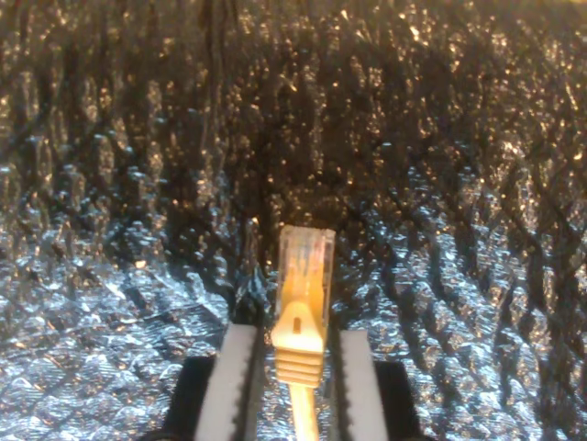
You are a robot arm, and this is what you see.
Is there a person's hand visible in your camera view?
No, there isn't.
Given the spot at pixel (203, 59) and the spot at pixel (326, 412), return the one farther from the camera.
The spot at pixel (326, 412)
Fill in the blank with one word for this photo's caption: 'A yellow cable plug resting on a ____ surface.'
Shiny
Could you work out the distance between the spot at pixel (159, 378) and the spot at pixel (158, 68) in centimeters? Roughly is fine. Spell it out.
Eight centimetres
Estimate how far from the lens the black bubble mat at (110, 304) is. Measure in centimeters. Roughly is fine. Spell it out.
Fourteen centimetres
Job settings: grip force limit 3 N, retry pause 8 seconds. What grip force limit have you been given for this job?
3 N
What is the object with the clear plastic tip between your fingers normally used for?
It is a cable connector, normally used to plug a cable into a network port or similar socket.
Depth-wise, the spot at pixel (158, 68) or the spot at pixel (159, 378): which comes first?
The spot at pixel (158, 68)
